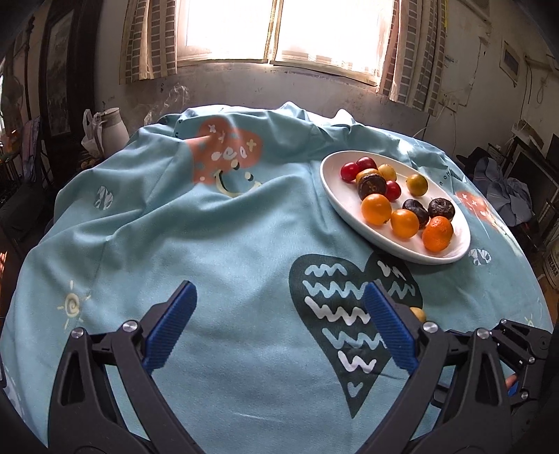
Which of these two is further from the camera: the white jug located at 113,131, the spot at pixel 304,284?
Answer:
the white jug located at 113,131
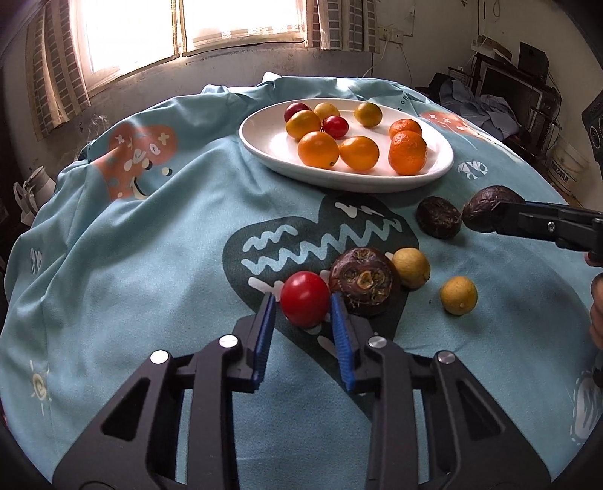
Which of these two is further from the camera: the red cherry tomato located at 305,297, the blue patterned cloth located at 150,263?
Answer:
the blue patterned cloth
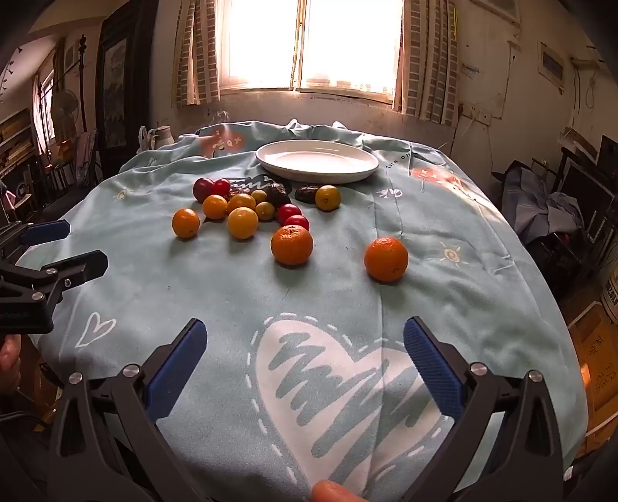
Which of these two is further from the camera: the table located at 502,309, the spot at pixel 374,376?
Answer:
the table located at 502,309
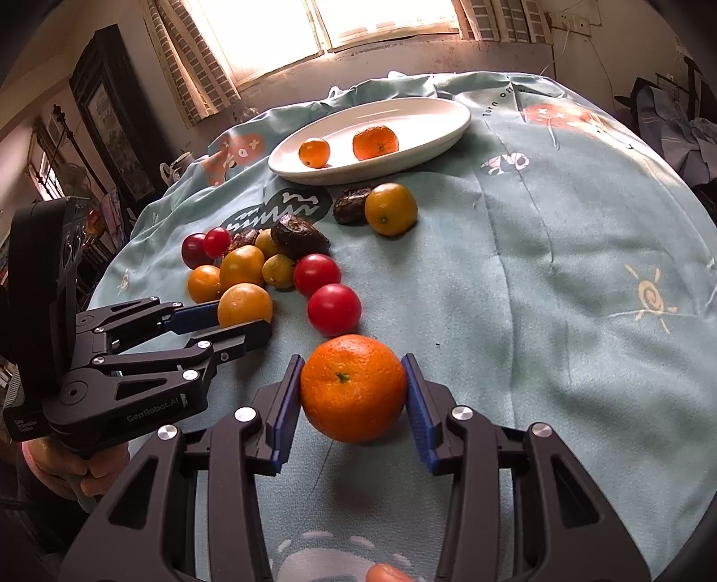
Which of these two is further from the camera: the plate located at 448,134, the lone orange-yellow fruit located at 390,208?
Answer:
the plate
